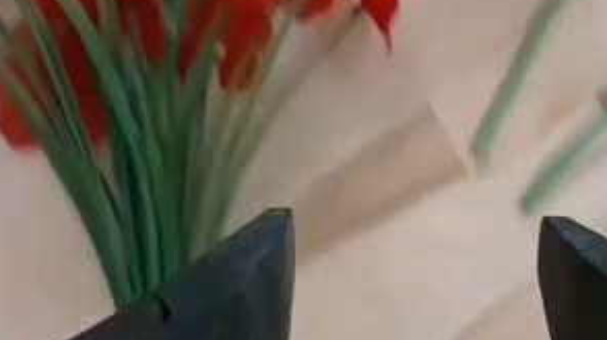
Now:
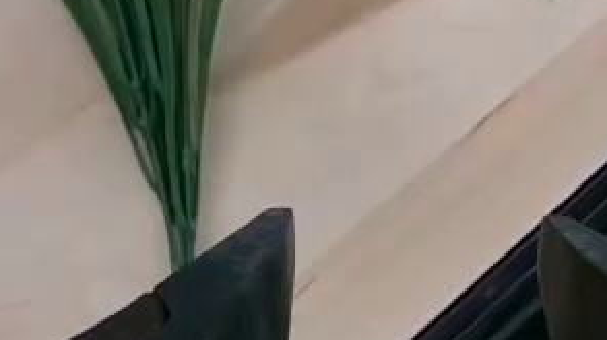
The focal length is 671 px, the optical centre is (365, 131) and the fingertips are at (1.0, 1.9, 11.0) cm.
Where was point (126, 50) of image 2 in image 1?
[134, 264]
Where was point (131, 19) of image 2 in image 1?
[141, 235]
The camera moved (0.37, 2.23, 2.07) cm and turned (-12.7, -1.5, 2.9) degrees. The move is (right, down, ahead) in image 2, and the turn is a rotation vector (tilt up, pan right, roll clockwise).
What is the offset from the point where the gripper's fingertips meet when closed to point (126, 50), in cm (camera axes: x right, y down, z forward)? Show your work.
Match in image 1: (134, 264)
Lens distortion: small
Without the rotation = (134, 264) rotated by (12.7, 1.5, -2.9) degrees = (161, 124)
Shift in y = 124 - 50 = 74 px
Pixels from centre = 124 - 131 = -7 px
Depth = (focal length * move down - pixels from centre * move ahead) / shift = (671 * 2.23 - (-7) * 2.07) / 74 = (1496.33 - (-14.49)) / 74 = 1510.82 / 74 = 20.4 cm
Right of the camera = (x - centre x) * depth / focal length = (126 - 365) * 20.4 / 671 = -7.3 cm
Down from the camera = (y - centre y) * depth / focal length = (50 - 131) * 20.4 / 671 = -2.5 cm
From the fingertips = (right, down, depth) - fingertips = (-7.3, -2.5, 20.4) - (1.0, 1.9, 11.0) = (-8.3, -4.4, 9.4) cm
Between the fingers? no
